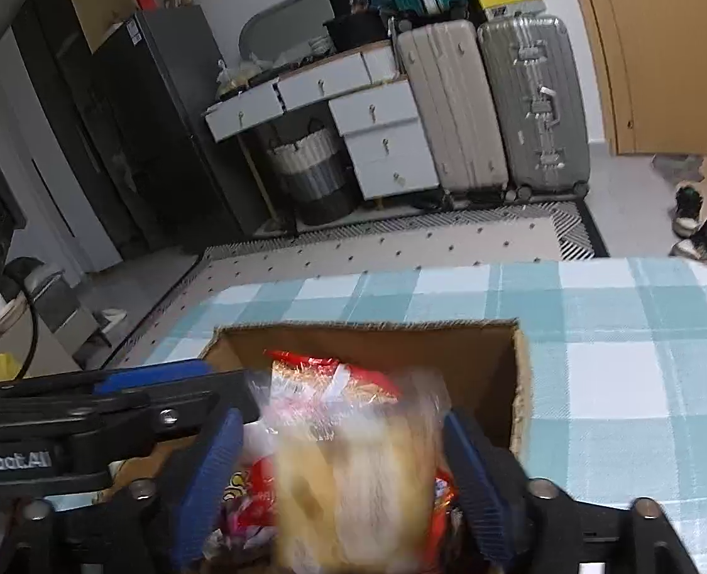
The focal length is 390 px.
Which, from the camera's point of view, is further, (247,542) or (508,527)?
(247,542)

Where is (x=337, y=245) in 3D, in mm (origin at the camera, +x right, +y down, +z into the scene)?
(-68, -175, 1634)

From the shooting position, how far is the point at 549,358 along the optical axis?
269 millimetres

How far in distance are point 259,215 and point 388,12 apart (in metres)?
1.291

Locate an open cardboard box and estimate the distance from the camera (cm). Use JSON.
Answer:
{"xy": [521, 380], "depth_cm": 14.3}

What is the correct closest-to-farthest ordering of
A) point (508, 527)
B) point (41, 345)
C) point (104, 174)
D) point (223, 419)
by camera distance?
point (508, 527) < point (223, 419) < point (41, 345) < point (104, 174)

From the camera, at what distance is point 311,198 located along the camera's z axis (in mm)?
1824

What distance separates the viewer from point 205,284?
5.956 ft

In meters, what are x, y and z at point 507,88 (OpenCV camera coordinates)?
(0.578, -0.754, 1.232)

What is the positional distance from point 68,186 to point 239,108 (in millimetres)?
1777

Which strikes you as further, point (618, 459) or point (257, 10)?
point (257, 10)

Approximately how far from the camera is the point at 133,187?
2.147m

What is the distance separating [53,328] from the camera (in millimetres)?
1311

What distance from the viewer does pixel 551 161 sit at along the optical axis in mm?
1320

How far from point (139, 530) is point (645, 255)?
4.332 feet

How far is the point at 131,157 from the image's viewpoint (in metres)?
1.975

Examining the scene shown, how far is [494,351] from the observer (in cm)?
18.3

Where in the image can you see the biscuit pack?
(355, 499)

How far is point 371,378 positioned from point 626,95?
2111mm
